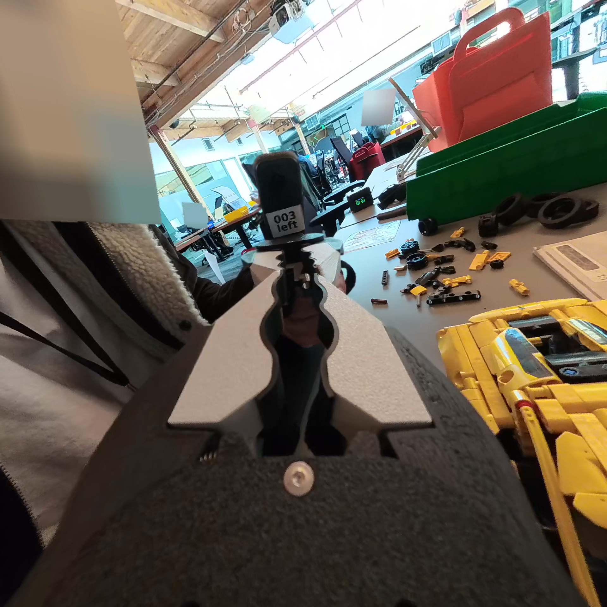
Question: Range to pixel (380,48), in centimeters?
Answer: I'd say 476.4 cm.

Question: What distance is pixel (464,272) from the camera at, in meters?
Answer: About 0.339 m.

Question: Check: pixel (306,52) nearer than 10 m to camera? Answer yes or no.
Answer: yes

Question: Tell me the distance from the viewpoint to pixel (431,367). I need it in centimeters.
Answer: That's 7.8 cm.

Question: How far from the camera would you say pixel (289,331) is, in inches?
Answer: About 10.4 in from the camera.

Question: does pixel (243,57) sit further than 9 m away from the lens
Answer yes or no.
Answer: no

